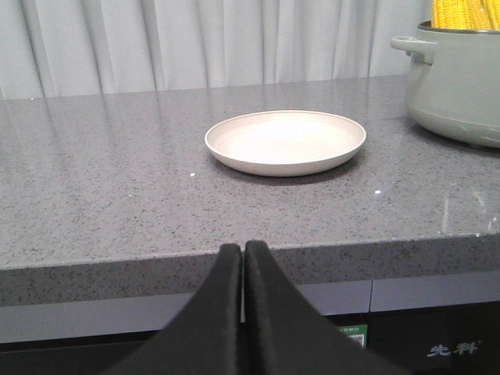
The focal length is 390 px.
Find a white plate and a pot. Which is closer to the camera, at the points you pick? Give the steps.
White plate: at (282, 144), depth ≈ 51.0 cm
Pot: at (451, 98), depth ≈ 44.6 cm
Depths: 44.6 < 51.0
Answer: pot
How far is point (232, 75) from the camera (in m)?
0.89
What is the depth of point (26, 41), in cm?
84.7
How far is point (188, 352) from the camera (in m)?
0.06
